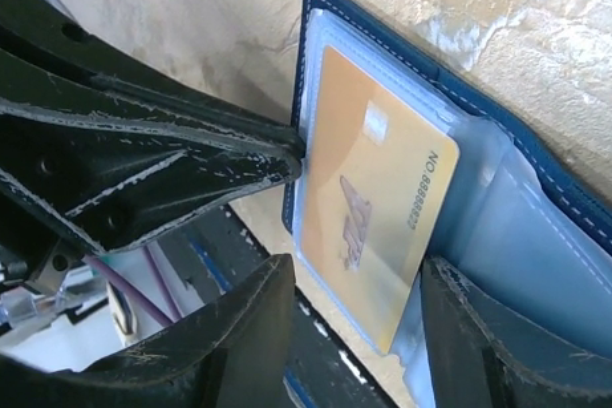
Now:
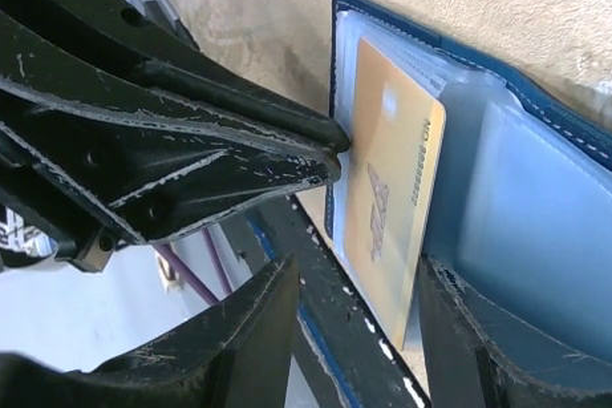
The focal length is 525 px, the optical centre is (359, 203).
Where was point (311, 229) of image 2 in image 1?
[245, 232]
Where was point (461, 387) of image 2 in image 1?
on the gripper
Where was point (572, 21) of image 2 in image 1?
out of view
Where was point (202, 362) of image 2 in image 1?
on the gripper
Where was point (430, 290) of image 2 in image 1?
on the gripper
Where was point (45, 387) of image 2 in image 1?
on the gripper
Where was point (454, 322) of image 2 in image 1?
on the gripper
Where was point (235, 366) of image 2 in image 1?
on the gripper
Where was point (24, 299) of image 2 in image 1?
out of view
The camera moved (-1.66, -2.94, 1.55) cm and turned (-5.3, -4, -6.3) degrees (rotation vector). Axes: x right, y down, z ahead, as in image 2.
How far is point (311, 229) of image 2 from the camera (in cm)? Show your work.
Same point in image 1: (245, 232)
Lens distortion: small
Without the rotation = (245, 232) rotated by (5.3, 4, 6.3) degrees = (283, 173)
Shift in y = 173 − 229 = -56 px
Pixels from centre = 173 − 203 = -30 px
Depth = (focal length × move down − pixels from centre × move ahead) ÷ shift = (525 × (-2.94) − (-30) × 1.55) ÷ (-56) = (-1543.5 − (-46.5)) ÷ (-56) = -1497 ÷ (-56) = 26.7 cm
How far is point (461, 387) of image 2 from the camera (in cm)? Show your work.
Same point in image 1: it moves with the camera, so can't triangulate
Depth by eye ≈ 8.9 cm
